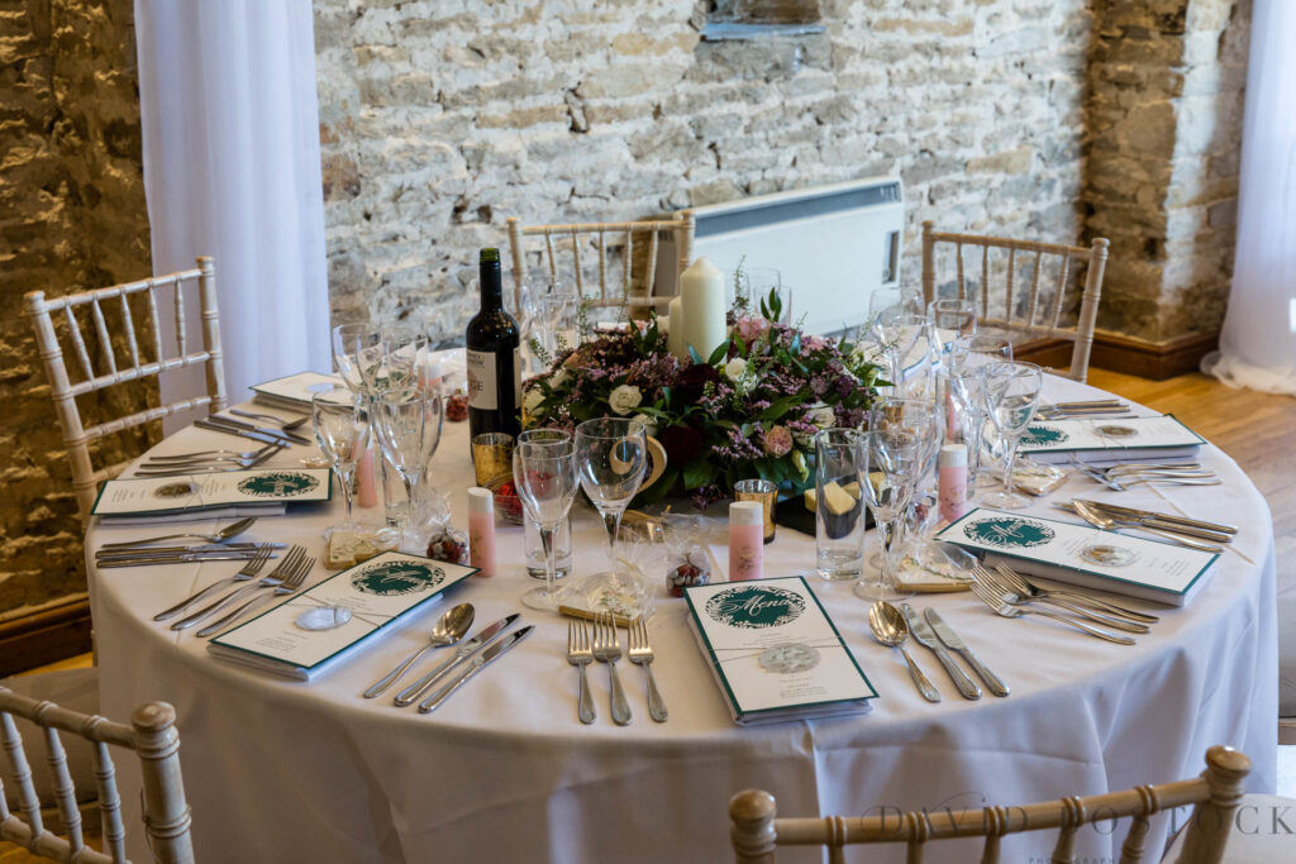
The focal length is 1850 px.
[request] Work out how far the stemmed glass at <611, 478> is from the dinner fork at <1070, 595>. I need it in feet. Answer in JSON.
[reply] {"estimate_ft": 1.8}
[request] what is distance of the silver cutlery at <1148, 521> to the camera
I need it in feet. Answer in JSON.
[reply] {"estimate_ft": 7.7}
[request] At what distance from the camera does the floral garland appear (feet)? Answer in JSON.
[reply] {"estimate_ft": 7.8}
[request] how far away is the stemmed glass at <611, 478> from the camera in this shot
I need it in feet. Answer in JSON.
[reply] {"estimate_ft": 7.2}
[request] I want the one farther from the camera, the dinner fork at <1070, 595> or the surface at <1144, 456>. Answer in JSON.
[reply] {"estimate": "surface at <1144, 456>"}
[request] is the wine bottle at <492, 358> further away than 4 feet from cam
Answer in JSON.
[reply] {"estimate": true}
[request] Estimate depth: the surface at <839, 487>. I need it in feet. Answer in JSON.
[reply] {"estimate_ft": 7.3}
[request] What's the range from the camera to the surface at <385, 667> (feet)? Answer in JSON.
[reply] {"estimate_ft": 6.7}
